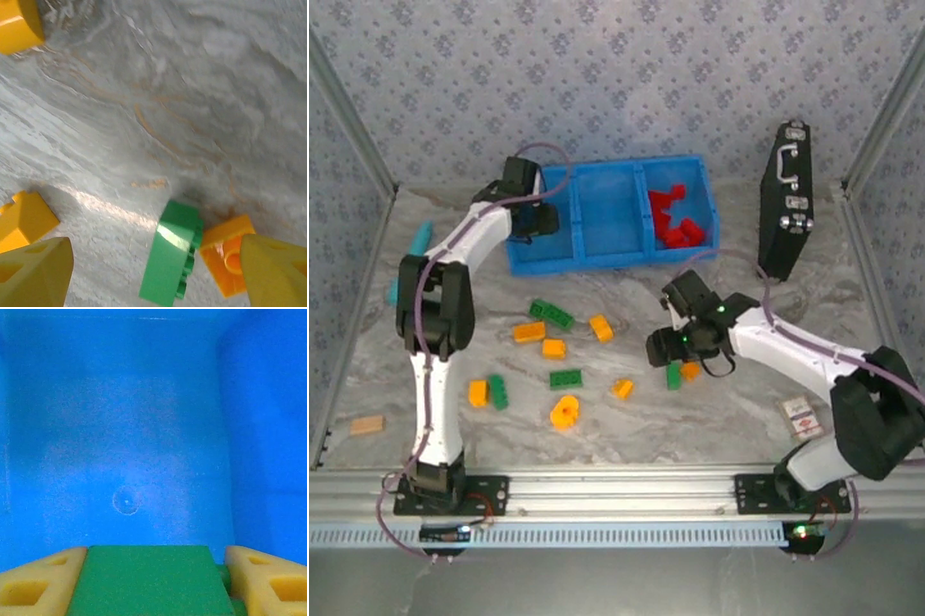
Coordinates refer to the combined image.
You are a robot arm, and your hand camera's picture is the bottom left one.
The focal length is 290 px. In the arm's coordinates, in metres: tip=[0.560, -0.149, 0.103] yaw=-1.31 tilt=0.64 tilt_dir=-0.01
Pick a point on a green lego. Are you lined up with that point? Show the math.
Green lego: at (149, 584)
Where the gripper would land, going straight down: (156, 563)
Offset right in the image: about -0.006 m
Offset up in the image: about 0.000 m
Image right, in the arm's axes = (cos(yaw), sin(yaw)) = (cos(-1.31), sin(-1.31)) = (0.258, -0.966)
Image up, in the arm's axes = (-sin(yaw), cos(yaw)) = (0.966, 0.258)
Move = offset right * image right + offset up * image up = -0.006 * (0.258, -0.966) + 0.000 * (0.966, 0.258) = (-0.002, 0.006) m
Goal = tip + move = (0.560, -0.149) + (-0.002, 0.006) = (0.558, -0.143) m
Distance to move = sqrt((-0.002)^2 + 0.006^2) = 0.006 m
Lined up (within 0.02 m)? 0.006 < 0.02, so yes
